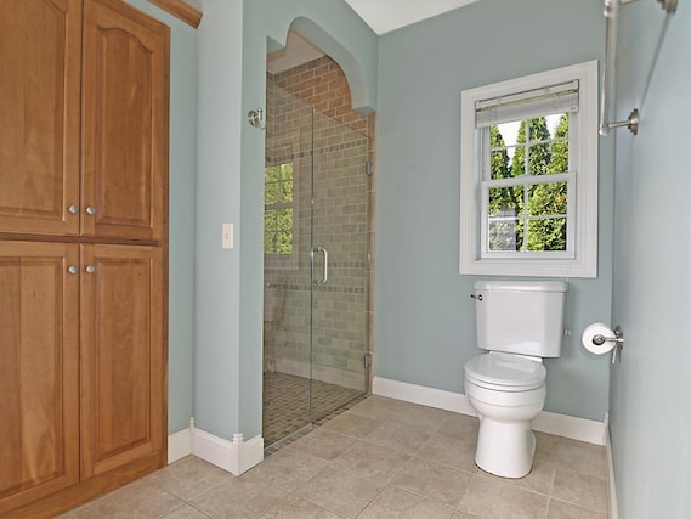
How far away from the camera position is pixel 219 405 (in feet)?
6.59

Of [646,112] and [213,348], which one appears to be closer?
[646,112]

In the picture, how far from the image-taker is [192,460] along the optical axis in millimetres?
2038

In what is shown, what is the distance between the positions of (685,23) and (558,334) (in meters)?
1.86

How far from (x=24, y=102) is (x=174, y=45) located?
79cm

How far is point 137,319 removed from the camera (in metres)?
1.86

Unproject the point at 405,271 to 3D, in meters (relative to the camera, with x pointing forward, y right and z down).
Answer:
(2.94, 0.42, 0.09)

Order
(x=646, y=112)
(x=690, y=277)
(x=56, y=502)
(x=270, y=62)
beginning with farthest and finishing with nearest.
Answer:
(x=270, y=62) → (x=56, y=502) → (x=646, y=112) → (x=690, y=277)

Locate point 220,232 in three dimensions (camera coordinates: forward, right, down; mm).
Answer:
(2008, -612, -130)

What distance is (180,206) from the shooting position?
6.73 feet

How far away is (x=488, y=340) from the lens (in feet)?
7.86

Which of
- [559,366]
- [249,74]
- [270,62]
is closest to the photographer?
[249,74]

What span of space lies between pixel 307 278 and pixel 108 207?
124 cm

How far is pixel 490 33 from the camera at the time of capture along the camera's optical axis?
2.65m

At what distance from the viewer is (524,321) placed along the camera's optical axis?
230cm

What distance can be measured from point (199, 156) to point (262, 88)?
47 centimetres

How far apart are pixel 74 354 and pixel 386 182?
217 cm

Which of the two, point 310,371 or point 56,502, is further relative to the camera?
point 310,371

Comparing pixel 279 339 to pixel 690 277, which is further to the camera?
pixel 279 339

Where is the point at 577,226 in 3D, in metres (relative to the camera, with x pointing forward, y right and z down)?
(2.36, 1.30, -0.18)

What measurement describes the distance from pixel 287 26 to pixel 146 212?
1245 millimetres

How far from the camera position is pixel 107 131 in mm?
1735

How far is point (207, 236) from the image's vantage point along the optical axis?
6.78 ft
